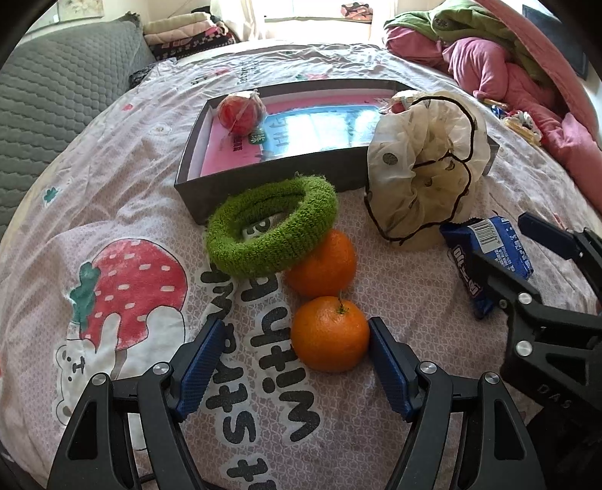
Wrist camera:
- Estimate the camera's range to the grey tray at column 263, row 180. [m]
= 0.149
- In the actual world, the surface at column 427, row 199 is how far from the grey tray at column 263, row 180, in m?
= 0.109
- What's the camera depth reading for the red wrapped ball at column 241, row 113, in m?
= 0.195
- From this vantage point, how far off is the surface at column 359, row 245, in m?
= 0.146
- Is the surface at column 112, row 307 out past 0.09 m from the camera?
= Yes
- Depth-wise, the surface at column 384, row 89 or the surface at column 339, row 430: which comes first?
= surface at column 339, row 430
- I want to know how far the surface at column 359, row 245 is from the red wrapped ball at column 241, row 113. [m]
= 0.164
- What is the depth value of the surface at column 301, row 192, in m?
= 0.135
